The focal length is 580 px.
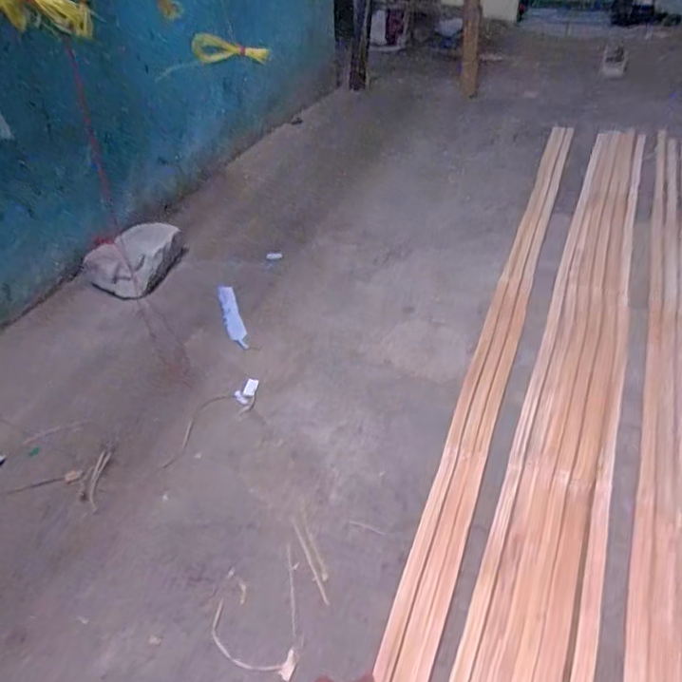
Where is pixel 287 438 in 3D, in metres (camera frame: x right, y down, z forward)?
(-0.082, 0.148, 0.881)

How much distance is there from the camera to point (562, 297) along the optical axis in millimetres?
1116

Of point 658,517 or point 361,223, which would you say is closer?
point 658,517

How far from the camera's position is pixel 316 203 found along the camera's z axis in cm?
147.8

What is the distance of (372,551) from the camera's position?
73.3 centimetres

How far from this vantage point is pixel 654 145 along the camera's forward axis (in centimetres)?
160.4

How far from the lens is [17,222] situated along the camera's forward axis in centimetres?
106.6

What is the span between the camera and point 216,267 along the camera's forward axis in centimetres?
123.8

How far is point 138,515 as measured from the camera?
2.581 feet

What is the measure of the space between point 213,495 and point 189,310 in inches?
17.15

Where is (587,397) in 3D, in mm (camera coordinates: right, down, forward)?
(385, 88, 905)

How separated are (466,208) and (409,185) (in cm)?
19.1

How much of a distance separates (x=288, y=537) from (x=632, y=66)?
7.213ft

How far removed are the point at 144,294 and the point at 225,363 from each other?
0.262 meters

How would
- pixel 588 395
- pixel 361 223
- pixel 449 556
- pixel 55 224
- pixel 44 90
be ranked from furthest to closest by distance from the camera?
pixel 361 223
pixel 55 224
pixel 44 90
pixel 588 395
pixel 449 556

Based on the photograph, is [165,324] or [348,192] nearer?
[165,324]

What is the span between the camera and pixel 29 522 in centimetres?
79.5

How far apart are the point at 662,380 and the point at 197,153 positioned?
118.4 cm

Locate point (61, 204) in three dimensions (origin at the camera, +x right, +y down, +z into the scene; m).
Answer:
(-0.558, -0.272, 1.155)

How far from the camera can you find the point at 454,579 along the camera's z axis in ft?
2.271

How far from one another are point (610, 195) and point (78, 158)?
3.976ft

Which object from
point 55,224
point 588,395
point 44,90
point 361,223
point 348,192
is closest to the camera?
point 588,395

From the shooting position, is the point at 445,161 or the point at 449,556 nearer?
the point at 449,556
